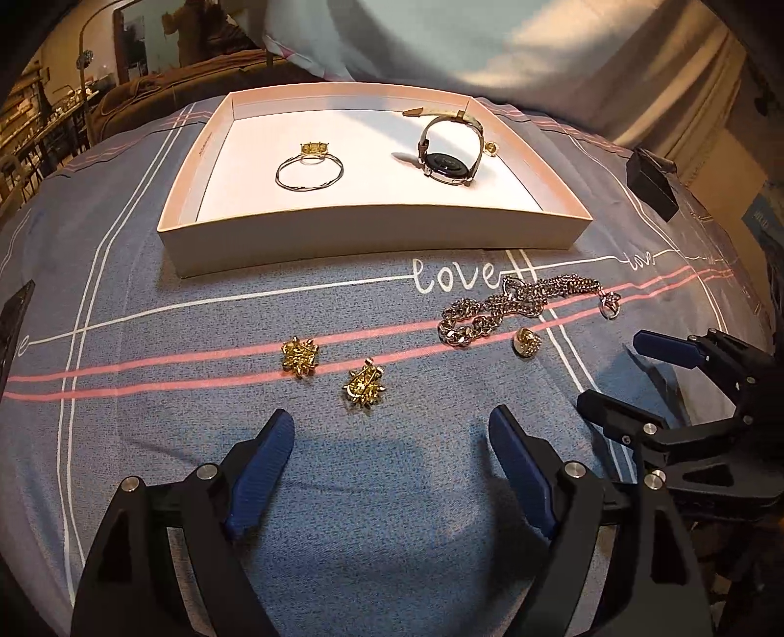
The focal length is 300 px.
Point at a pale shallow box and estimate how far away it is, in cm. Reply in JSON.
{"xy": [224, 164], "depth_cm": 19.8}
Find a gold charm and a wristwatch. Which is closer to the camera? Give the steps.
Gold charm: at (363, 390), depth ~ 12.6 cm
Wristwatch: at (442, 166), depth ~ 21.9 cm
Comparison: 12.6 < 21.9
Answer: gold charm
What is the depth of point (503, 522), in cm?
10.3
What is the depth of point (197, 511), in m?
0.053
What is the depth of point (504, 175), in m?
0.253
